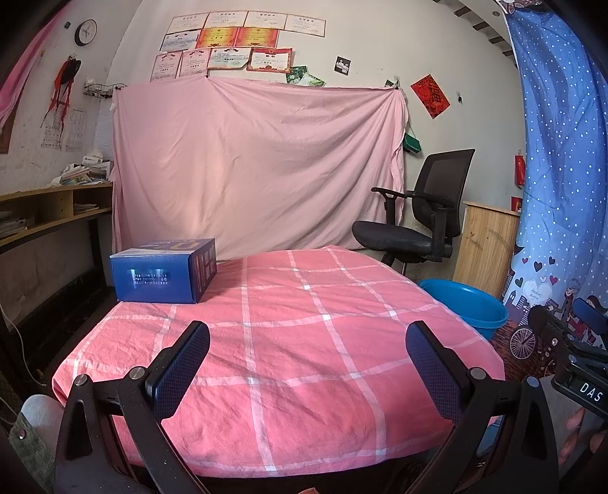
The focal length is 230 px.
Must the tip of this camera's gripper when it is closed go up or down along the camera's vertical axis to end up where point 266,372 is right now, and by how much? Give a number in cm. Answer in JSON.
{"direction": "down", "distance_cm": 7.8}

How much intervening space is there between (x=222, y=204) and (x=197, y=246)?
0.97 metres

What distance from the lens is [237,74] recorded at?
1050 millimetres

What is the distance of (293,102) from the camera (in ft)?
3.81

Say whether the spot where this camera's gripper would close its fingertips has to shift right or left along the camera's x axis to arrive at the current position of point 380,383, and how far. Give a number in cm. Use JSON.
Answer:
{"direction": "right", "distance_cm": 7.4}

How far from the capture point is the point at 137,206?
1.06m

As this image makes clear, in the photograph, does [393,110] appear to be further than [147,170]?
Yes

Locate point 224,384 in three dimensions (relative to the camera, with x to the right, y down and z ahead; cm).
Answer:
(-7.3, 11.6, 17.9)

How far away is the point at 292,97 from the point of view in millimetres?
1153

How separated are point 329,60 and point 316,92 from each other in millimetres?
313

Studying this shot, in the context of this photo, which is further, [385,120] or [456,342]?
[385,120]

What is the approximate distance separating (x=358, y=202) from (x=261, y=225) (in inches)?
23.78

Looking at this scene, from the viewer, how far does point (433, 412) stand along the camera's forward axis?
6.19 inches

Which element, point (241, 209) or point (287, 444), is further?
point (241, 209)

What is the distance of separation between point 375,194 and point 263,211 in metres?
0.70

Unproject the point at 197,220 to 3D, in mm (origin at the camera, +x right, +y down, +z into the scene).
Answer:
(-610, -202, 1222)

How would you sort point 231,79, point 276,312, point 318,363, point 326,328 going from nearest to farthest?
point 318,363
point 326,328
point 276,312
point 231,79

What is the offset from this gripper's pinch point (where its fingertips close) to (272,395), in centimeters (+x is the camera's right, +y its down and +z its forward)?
(-2.8, 8.7, 4.7)

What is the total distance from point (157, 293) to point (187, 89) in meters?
1.35

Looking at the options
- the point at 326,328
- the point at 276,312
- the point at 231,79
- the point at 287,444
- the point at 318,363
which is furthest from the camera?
the point at 231,79

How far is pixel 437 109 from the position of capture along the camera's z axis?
1.37 m

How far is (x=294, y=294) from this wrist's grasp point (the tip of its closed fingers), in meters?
0.23

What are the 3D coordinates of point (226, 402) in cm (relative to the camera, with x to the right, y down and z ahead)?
(-6.7, 12.5, 16.4)

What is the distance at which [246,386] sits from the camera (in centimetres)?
18.1

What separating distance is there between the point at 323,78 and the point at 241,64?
52.5 cm

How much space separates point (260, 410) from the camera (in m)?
0.16

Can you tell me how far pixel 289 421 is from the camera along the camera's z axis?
15.7 cm
